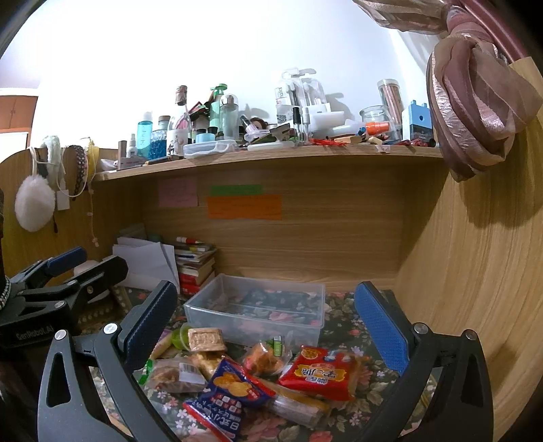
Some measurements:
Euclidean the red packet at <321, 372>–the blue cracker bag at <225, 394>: 12.2 cm
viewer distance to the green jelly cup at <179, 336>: 33.3 cm
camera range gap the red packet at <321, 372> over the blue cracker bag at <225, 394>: 2.9 cm
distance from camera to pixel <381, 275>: 49.7 cm
